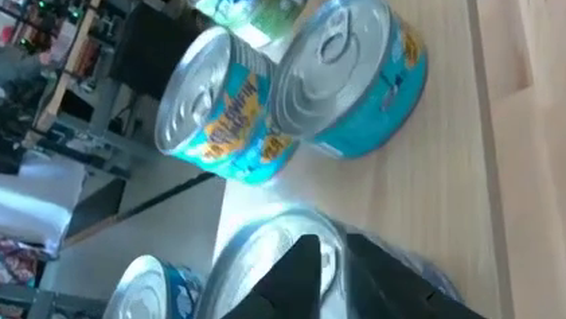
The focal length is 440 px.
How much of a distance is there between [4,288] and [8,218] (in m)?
2.211

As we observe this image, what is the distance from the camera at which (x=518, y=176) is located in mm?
309

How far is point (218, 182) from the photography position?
2.575 metres

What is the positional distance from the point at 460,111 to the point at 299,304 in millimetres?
151

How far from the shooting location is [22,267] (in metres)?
4.750

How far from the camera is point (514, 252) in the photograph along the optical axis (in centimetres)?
29.0

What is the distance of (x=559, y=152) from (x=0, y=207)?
5.309 metres

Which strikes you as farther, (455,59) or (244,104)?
(244,104)

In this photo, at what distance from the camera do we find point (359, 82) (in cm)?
20.1

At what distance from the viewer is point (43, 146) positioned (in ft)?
11.672

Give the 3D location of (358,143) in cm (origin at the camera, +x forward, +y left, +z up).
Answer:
(21.7, -3.8, 0.8)

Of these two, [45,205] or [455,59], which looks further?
[45,205]

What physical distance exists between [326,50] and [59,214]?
17.496 feet

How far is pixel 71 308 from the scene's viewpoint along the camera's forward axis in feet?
9.127

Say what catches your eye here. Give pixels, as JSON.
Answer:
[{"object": "silver-lidded tin", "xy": [265, 257]}]

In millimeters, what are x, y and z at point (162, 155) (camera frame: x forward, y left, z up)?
(3500, 960, 29)

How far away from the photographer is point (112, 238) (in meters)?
3.719
